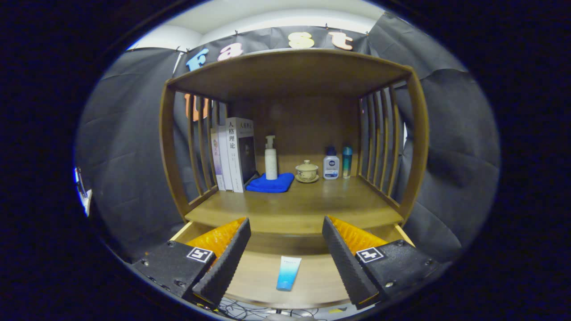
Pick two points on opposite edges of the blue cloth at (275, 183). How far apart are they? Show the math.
Physical span: about 13.9 cm
Opposite edges: (250, 183), (291, 183)
Apparent span = 291 - 250 = 41 px
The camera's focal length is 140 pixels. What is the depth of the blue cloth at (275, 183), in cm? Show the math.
Distance from the camera = focal length * physical span / apparent span = 140 * 13.9 / 41 = 47.5 cm
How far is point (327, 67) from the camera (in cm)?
23.2
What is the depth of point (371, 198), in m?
0.35
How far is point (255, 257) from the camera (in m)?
0.27
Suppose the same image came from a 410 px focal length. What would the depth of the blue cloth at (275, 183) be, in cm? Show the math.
Distance from the camera = focal length * physical span / apparent span = 410 * 13.9 / 41 = 139.0 cm
